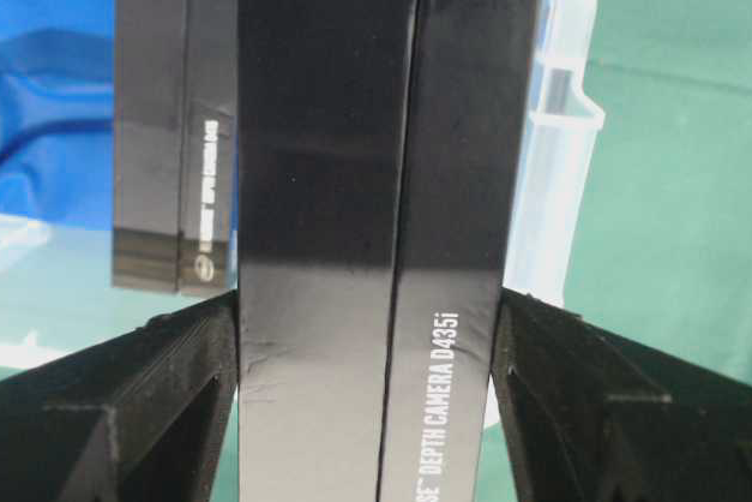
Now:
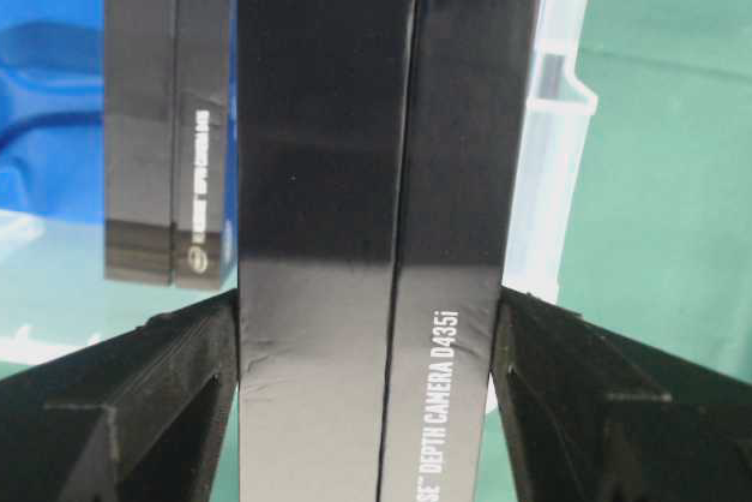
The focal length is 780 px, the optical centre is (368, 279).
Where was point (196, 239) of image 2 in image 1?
[203, 248]
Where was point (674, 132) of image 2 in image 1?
[681, 145]
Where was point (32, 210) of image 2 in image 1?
[41, 217]
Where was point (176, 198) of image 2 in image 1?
[184, 207]
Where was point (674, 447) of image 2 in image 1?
on the gripper
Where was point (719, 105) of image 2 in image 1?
[725, 118]
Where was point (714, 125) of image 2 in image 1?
[720, 139]
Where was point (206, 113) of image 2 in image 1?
[215, 123]
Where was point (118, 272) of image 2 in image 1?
[125, 279]
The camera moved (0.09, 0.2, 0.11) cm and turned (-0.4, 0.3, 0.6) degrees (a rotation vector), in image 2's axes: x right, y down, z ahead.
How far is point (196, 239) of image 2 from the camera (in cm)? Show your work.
Same point in image 1: (203, 248)
Lens distortion: small
Without the rotation = (203, 248) rotated by (0.4, -0.3, -0.6) degrees = (198, 244)
Disparity in y = 244 - 239 = 5 px, too small to triangulate
Estimated depth ~ 35.5 cm
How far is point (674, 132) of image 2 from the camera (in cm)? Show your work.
Same point in image 1: (681, 145)
Lens distortion: small
Without the rotation = (681, 145) rotated by (0.4, -0.3, -0.6) degrees = (675, 136)
Disparity in y = 136 - 132 = 4 px, too small to triangulate
Estimated depth ~ 43.8 cm
